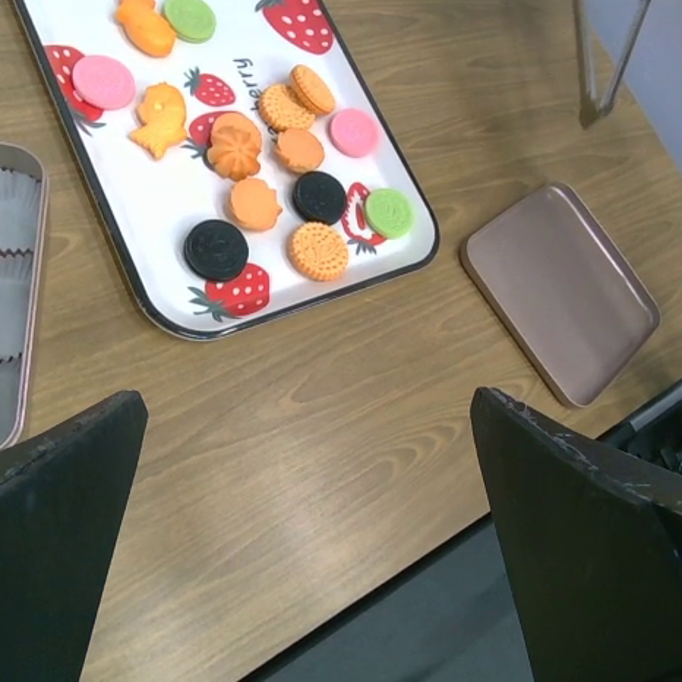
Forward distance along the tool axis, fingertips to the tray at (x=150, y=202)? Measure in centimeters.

25.6 centimeters ahead.

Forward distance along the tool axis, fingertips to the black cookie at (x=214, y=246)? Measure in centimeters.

22.9 centimeters ahead.

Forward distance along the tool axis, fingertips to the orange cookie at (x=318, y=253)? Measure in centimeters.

24.8 centimeters ahead.

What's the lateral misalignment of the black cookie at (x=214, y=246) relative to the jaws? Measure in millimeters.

67 millimeters to the left, roughly.

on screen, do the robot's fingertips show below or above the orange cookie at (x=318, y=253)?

In the picture, the robot's fingertips are below the orange cookie at (x=318, y=253).

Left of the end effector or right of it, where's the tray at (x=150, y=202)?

Left, that's it.

